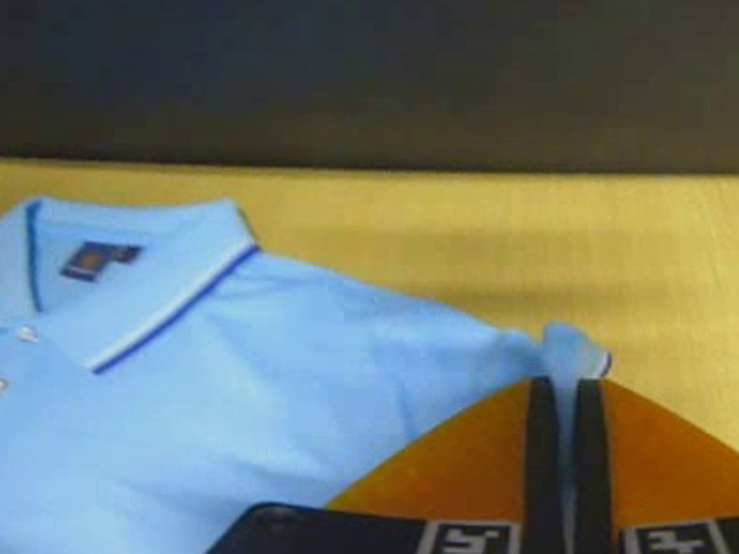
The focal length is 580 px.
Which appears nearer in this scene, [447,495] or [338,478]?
[447,495]

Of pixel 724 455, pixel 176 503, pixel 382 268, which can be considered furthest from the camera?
pixel 382 268

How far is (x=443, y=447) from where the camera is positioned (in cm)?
11.7

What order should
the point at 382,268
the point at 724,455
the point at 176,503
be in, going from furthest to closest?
the point at 382,268 > the point at 176,503 > the point at 724,455

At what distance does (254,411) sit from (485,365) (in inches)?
3.34

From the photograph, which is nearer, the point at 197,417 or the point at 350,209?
the point at 197,417

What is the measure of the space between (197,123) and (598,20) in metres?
0.22

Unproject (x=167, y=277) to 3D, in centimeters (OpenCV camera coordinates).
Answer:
(-9.5, 0.5, 25.1)

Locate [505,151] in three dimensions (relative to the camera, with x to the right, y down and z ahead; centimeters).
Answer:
(6.6, -7.0, 27.5)

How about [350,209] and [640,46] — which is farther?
[350,209]

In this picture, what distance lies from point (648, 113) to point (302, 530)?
242mm

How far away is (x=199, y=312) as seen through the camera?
0.779ft

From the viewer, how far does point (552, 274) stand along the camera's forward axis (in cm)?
22.6

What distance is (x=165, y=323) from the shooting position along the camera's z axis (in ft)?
0.77

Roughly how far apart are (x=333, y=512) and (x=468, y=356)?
0.12 meters

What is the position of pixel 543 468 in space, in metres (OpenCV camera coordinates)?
(0.030, 0.043, 0.103)

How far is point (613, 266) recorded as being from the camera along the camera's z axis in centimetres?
22.2

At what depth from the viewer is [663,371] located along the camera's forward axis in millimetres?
179

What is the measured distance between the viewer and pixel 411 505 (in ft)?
0.31

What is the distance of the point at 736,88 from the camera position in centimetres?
20.6

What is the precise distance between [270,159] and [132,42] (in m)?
0.11

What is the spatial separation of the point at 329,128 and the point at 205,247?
94 mm

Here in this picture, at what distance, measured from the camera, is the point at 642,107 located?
0.756 ft
